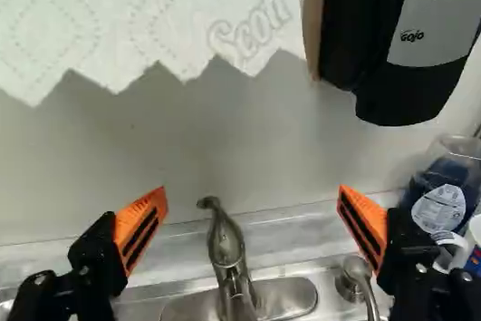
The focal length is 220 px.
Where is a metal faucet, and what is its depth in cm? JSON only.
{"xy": [226, 249], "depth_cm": 26.8}
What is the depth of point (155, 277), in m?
0.41
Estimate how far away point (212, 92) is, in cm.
28.1
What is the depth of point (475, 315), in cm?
8.2
